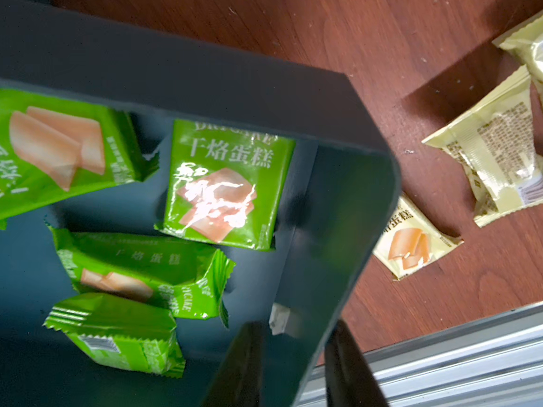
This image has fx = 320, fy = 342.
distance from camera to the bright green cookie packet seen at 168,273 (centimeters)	14.5
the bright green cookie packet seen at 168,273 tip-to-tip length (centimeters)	7.6
